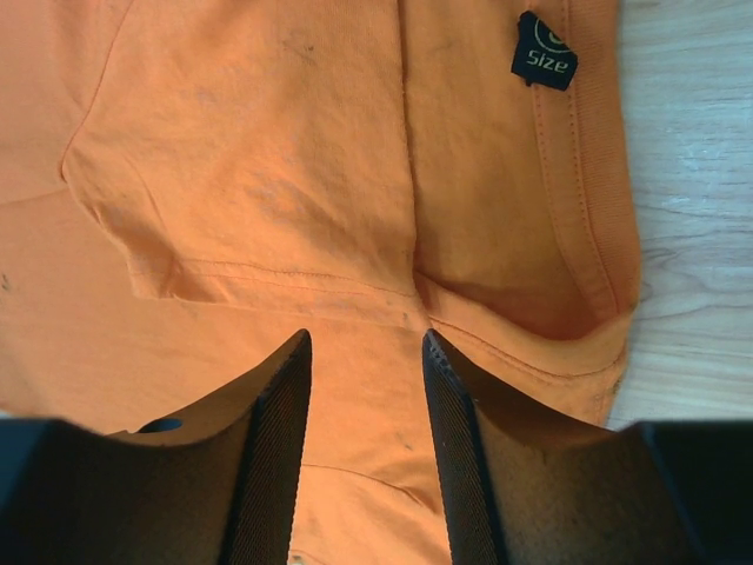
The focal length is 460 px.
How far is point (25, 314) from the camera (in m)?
0.327
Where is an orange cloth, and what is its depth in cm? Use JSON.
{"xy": [341, 170], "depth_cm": 16.5}
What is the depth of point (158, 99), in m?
0.178
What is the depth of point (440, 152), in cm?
14.8
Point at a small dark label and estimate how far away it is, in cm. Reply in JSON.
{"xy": [545, 61], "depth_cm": 11.5}
